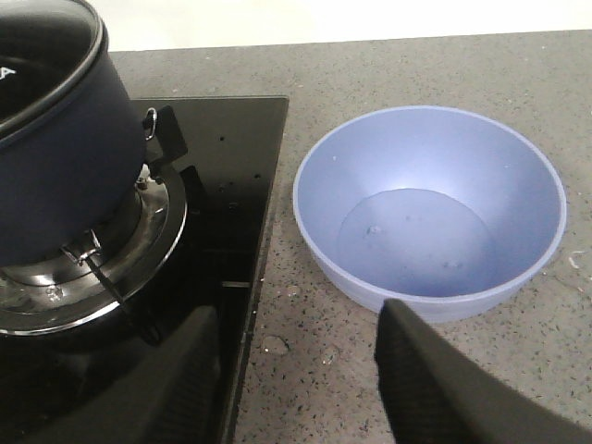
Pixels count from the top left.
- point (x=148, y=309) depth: 30.5 centimeters
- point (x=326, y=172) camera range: 30.4 centimeters
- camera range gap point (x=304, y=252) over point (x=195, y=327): 23.1 centimeters
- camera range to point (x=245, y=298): 30.4 centimeters
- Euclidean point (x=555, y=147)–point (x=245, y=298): 27.2 centimeters
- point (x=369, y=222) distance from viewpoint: 32.6 centimeters
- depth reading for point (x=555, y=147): 36.6 centimeters
